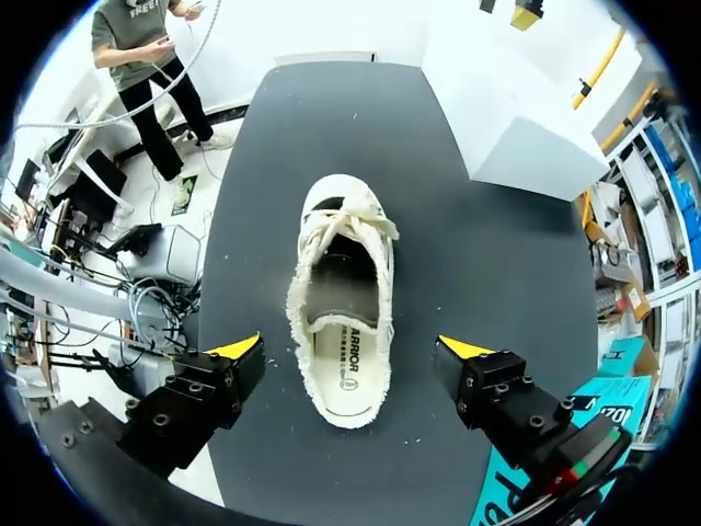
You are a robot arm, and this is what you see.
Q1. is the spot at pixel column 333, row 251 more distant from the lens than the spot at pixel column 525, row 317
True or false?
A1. false

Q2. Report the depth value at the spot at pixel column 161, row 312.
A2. 28.7 inches

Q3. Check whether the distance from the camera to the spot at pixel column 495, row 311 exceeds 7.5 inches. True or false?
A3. true

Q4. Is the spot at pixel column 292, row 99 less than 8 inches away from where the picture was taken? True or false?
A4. false

